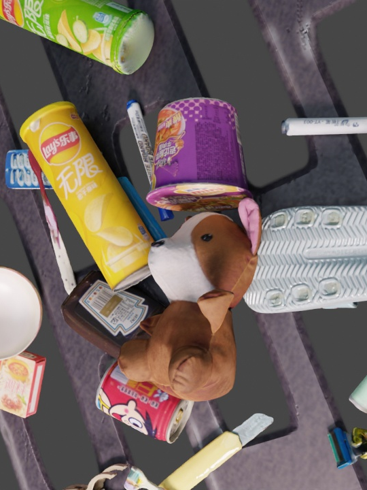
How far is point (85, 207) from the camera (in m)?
0.662
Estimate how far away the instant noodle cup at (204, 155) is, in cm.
65.3
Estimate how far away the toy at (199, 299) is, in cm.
61.4
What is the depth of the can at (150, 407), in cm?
69.6
